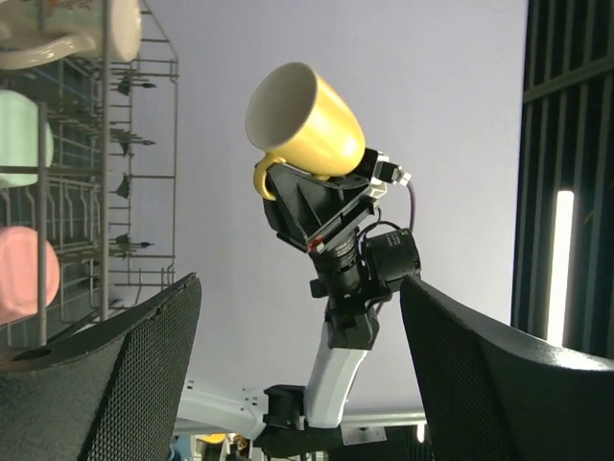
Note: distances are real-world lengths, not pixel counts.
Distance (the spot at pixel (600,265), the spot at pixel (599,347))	49 cm
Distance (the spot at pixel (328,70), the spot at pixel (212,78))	25 cm
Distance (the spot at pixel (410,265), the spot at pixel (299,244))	14 cm
